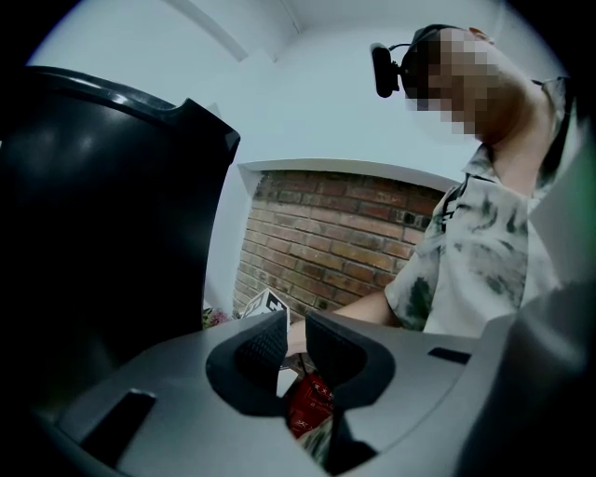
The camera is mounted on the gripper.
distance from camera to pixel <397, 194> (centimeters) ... 45.3
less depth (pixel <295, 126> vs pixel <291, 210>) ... pixel <295, 126>
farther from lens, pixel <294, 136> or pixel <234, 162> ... pixel <234, 162>
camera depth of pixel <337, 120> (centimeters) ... 39.9
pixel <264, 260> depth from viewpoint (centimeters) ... 70.4
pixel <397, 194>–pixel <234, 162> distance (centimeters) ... 74.5
